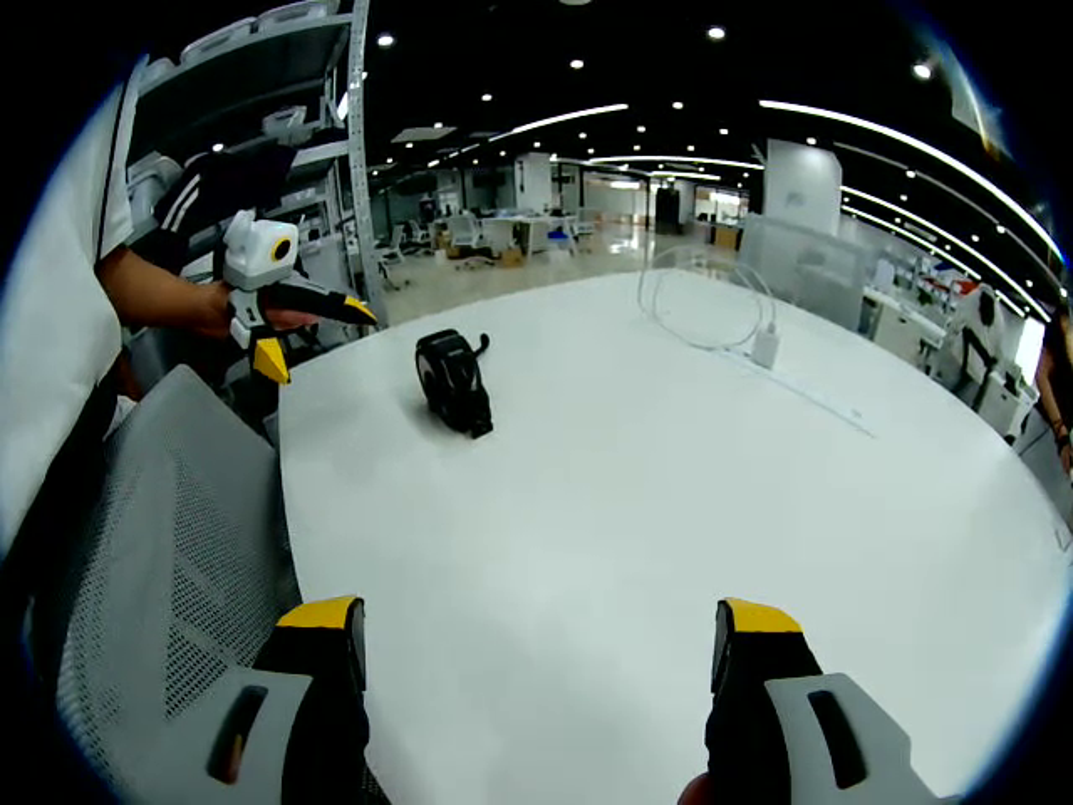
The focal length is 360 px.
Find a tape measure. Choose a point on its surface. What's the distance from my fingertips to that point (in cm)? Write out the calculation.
Where the fingertips would meet: at (552, 588), depth: about 12.5 cm
Tape measure: at (455, 379), depth: about 31.7 cm
Forward = object depth - fingertip depth = 31.7 - 12.5 = 19.2 cm
Right of the fingertips: about -8.4 cm
Down from the fingertips: about -10.5 cm
Total distance = sqrt(forward^2 + right^2 + down^2) = sqrt(19.2^2 + (-8.4)^2 + (-10.5)^2) = 23.4 cm
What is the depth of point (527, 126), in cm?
397.1
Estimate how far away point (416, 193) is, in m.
4.609
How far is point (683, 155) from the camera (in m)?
4.314
